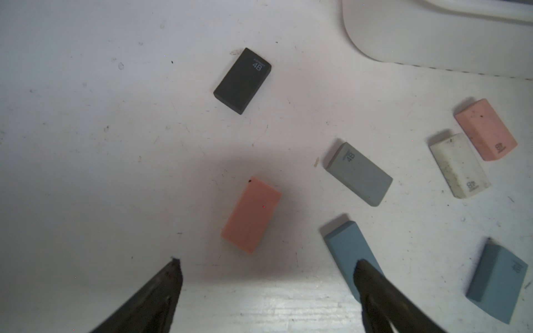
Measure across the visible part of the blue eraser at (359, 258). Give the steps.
Actual size: about 2.6 cm
Opposite edges: (339, 269), (372, 252)
Size in the image = sqrt((372 - 339)^2 + (269 - 252)^2) = 37 px
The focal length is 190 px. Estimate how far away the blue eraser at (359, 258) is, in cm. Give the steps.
Depth = focal length * actual size / size in the image = 190 * 2.6 / 37 = 13.4 cm
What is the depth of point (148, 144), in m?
0.140
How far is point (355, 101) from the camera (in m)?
0.158
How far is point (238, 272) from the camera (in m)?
0.132
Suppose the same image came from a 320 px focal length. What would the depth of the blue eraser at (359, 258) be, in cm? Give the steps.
Depth = focal length * actual size / size in the image = 320 * 2.6 / 37 = 22.5 cm
